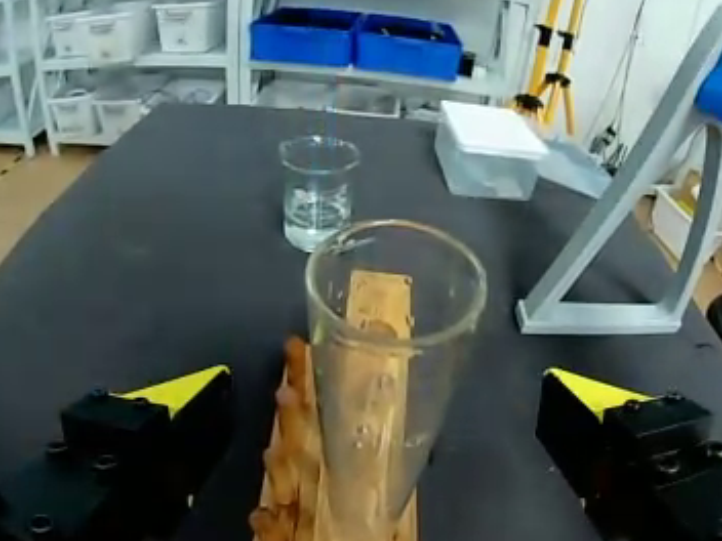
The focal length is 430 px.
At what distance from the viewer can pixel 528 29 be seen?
4.634 feet

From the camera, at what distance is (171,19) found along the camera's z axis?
4.907 feet

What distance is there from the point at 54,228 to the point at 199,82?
5.954ft

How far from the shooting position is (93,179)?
0.429 m

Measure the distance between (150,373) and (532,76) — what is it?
166.9cm

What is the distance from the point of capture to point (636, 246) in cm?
42.4

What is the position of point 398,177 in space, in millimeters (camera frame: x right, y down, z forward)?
(43, -107, 489)

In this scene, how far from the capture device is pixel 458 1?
181.3 cm

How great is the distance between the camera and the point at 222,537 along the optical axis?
19.0 centimetres

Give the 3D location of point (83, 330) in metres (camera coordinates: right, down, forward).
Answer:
(-0.210, 0.051, 0.278)

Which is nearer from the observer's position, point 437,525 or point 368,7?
point 437,525

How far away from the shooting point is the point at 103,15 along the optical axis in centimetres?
135.4

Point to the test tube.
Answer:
[386,341]

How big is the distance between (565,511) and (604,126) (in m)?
2.571

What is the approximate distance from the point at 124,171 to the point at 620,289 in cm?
55.5

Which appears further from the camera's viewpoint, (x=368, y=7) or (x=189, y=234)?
(x=368, y=7)

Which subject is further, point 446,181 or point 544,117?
point 544,117

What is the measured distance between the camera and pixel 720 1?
60.17 inches
